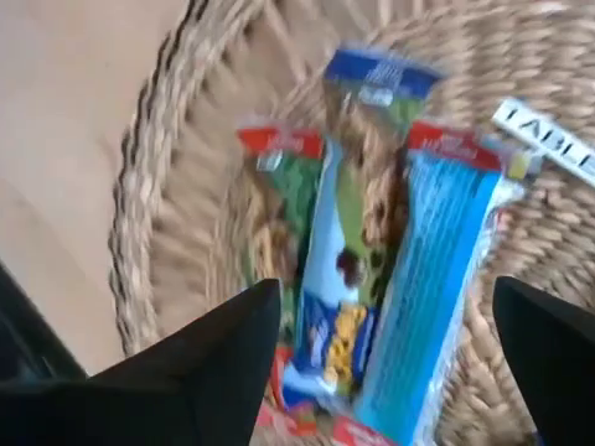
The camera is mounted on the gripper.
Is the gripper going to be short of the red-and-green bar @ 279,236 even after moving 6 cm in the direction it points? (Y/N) N
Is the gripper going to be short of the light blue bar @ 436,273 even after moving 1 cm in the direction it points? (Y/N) Y
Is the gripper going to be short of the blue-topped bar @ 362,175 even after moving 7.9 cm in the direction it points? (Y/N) N
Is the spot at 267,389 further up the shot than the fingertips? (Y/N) N
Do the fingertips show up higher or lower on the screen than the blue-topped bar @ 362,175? lower
